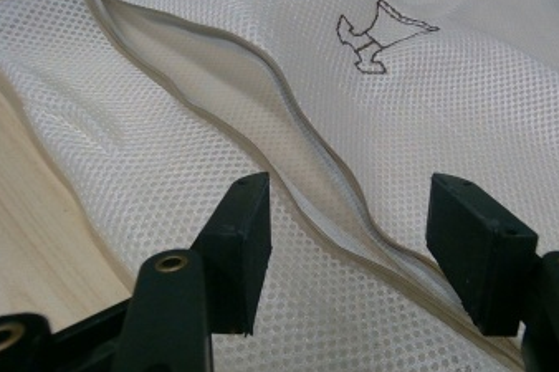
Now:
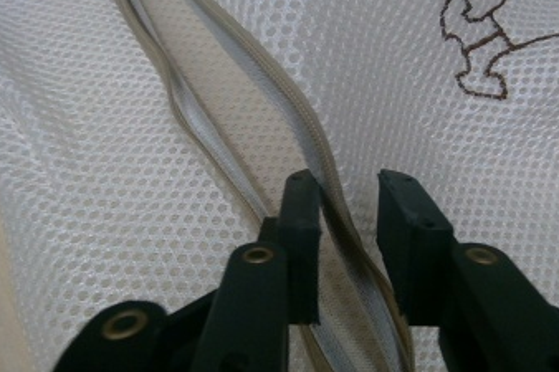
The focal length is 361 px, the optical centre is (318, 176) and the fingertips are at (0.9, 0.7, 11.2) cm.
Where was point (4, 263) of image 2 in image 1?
[72, 213]
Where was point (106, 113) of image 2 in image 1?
[144, 117]
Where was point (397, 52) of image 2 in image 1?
[317, 50]
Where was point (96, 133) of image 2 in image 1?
[141, 129]
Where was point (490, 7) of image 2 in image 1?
[364, 28]
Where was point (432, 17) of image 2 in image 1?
[332, 31]
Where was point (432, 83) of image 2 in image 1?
[341, 67]
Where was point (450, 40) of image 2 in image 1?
[345, 44]
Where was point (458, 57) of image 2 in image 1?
[353, 53]
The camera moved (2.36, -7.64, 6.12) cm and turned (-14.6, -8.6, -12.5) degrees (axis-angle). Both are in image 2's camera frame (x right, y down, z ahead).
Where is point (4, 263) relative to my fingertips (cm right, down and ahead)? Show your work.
In image 1: (72, 213)
Lens distortion: small
With the camera's turn undone = (72, 213) rotated by (14.6, 8.6, 12.5) degrees = (147, 76)
Disparity in y = 76 - 263 = -187 px
Pixels from centre = 76 - 176 = -100 px
Depth = (focal length * move down - pixels from centre * move ahead) / disparity = (361 * (-7.64) - (-100) * 6.12) / (-187) = (-2758.04 - (-612)) / (-187) = -2146.04 / (-187) = 11.5 cm
Right of the camera = (x - centre x) * depth / focal length = (4 - 318) * 11.5 / 361 = -10.0 cm
Down from the camera = (y - centre y) * depth / focal length = (263 - 176) * 11.5 / 361 = 2.8 cm
Offset = (right, down, depth) - fingertips = (-10.0, 2.8, 11.5) - (0.9, 0.7, 11.2) = (-10.9, 2.1, 0.3) cm
Would the fingertips close on that exact spot? no
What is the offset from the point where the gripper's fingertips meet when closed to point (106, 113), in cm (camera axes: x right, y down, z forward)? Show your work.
In image 1: (144, 117)
Lens distortion: small
With the camera's turn undone = (144, 117) rotated by (14.6, 8.6, 12.5) degrees = (222, -10)
Disparity in y = -10 - 113 = -123 px
Pixels from centre = -10 - 176 = -186 px
Depth = (focal length * move down - pixels from centre * move ahead) / disparity = (361 * (-7.64) - (-186) * 6.12) / (-123) = (-2758.04 - (-1138.32)) / (-123) = -1619.72 / (-123) = 13.2 cm
Right of the camera = (x - centre x) * depth / focal length = (106 - 318) * 13.2 / 361 = -7.8 cm
Down from the camera = (y - centre y) * depth / focal length = (113 - 176) * 13.2 / 361 = -2.3 cm
Offset = (right, down, depth) - fingertips = (-7.8, -2.3, 13.2) - (0.9, 0.7, 11.2) = (-8.7, -3.0, 2.0) cm
Would the fingertips close on that exact spot? no
